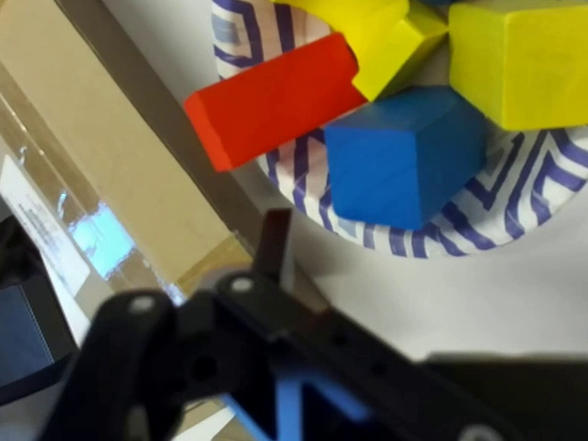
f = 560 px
Suppose a robot drags the plain-faced yellow block at <555, 64> a little to the right. Relative to the image, is that away from the centre or toward the centre? -> away from the centre
A curtain drawn sideways across the camera's view hides the plain-faced yellow block at <555, 64> sooner than the red block at <277, 100>. Was it drawn from the right or left? -> right
Turning the picture a quarter turn counterclockwise, is the faceted blue block at <404, 153> then above or below the red block at <277, 100>? -> above
Scanning the photo from its left edge to its right, does the centre come after or before the cardboard box at <71, 96>? -> after
Which way, left or right, should the striped bowl at <501, 218> be pushed, as seen from the camera, to bring it to the middle of the picture? -> left
